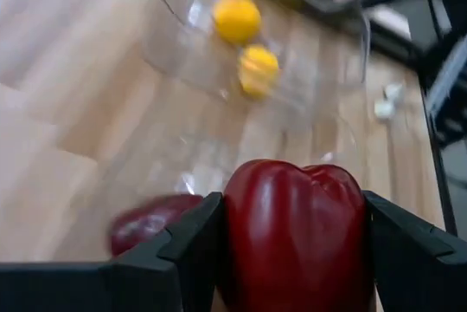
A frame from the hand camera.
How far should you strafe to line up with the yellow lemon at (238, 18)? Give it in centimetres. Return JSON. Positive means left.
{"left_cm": 4.7}
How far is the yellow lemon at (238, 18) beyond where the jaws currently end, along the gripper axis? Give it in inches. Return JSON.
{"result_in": 12.0}
